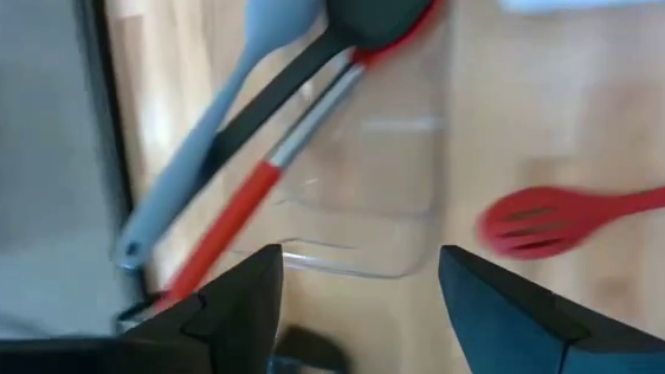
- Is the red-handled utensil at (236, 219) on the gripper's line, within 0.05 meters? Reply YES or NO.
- NO
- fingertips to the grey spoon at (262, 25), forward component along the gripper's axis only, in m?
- 0.215 meters
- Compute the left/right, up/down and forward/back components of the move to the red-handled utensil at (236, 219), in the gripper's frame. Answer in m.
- left: 0.074 meters, then down: 0.051 meters, then forward: 0.145 meters
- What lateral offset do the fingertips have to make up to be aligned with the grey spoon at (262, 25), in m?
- left: 0.060 meters
